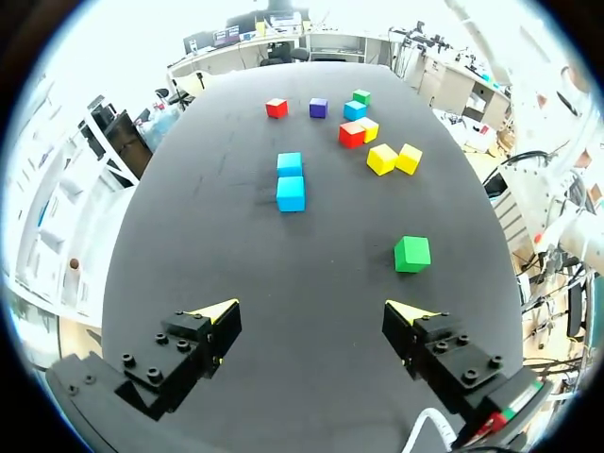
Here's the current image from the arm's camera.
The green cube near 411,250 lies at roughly 185 mm from the camera.
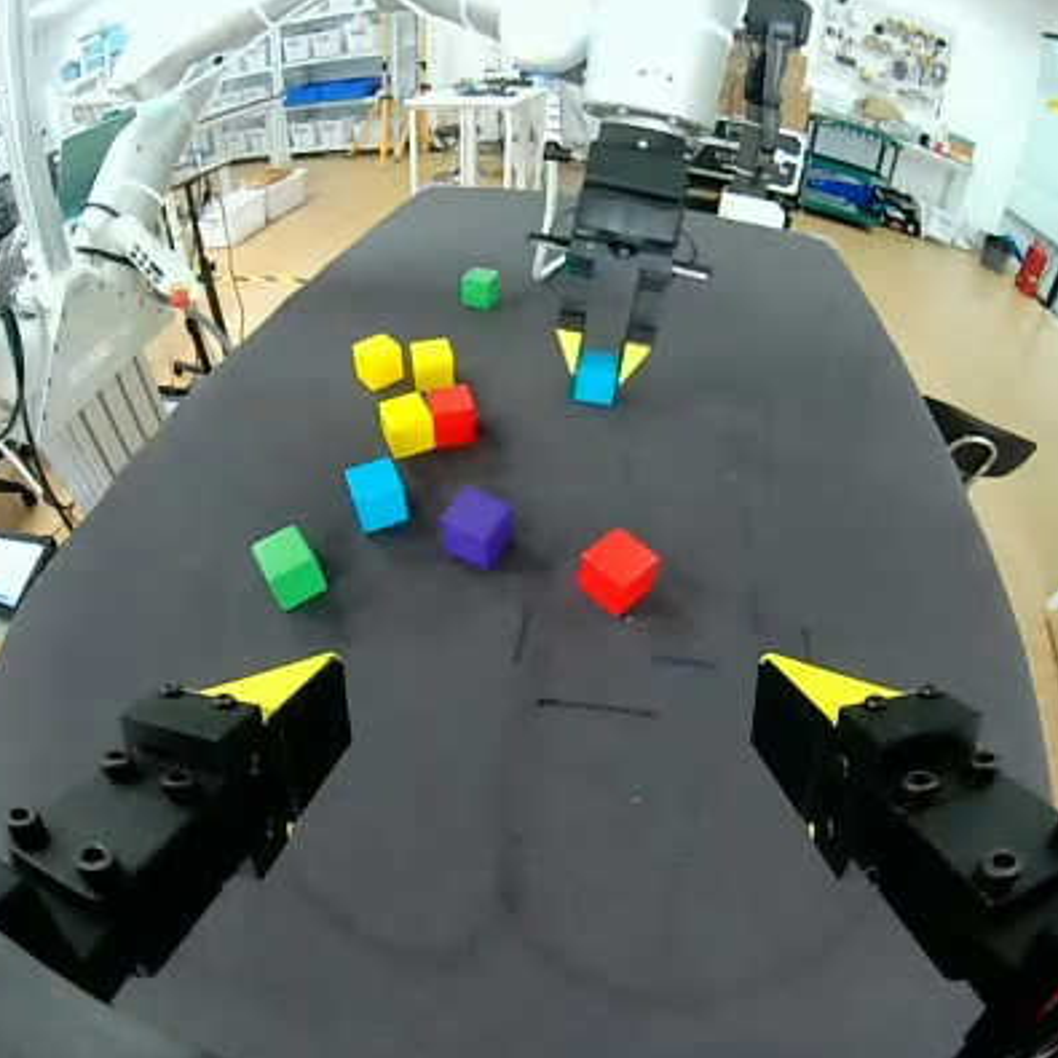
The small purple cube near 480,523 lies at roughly 305 mm from the camera.
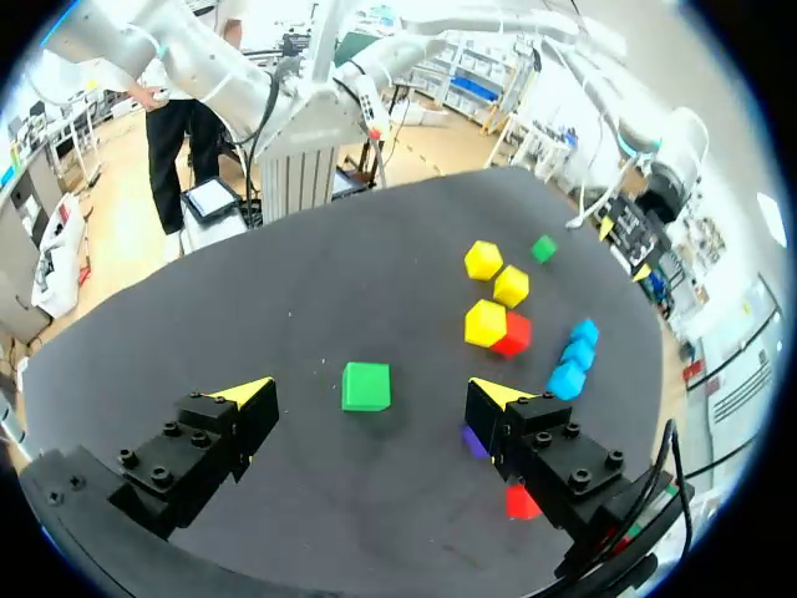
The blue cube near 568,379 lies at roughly 215 mm from the camera.
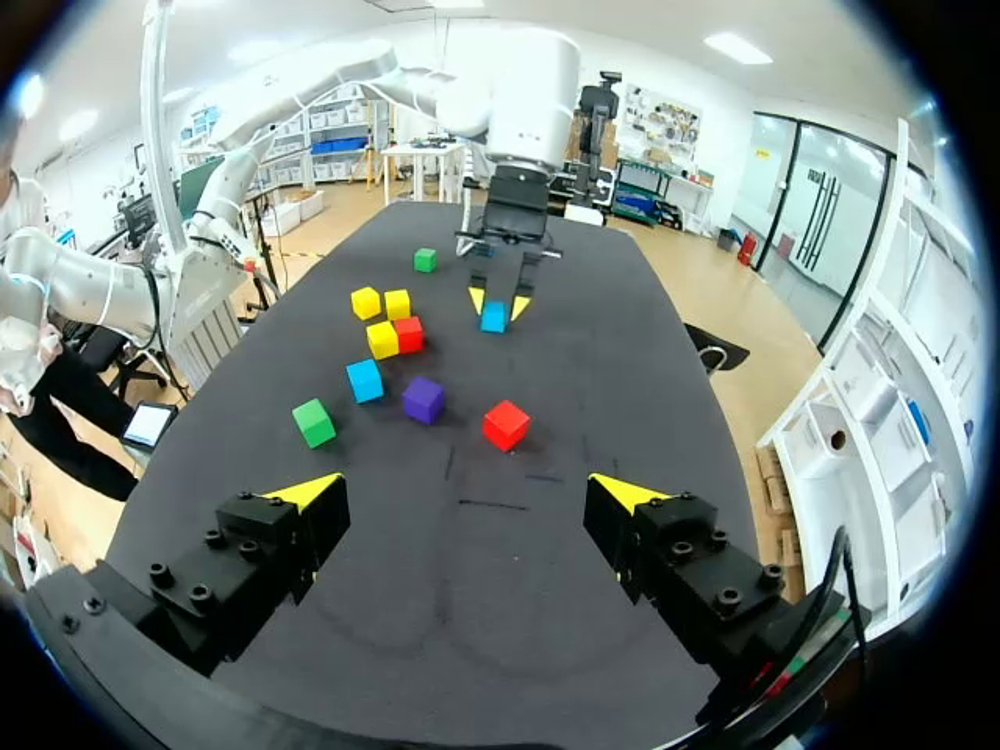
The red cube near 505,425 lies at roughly 290 mm from the camera.
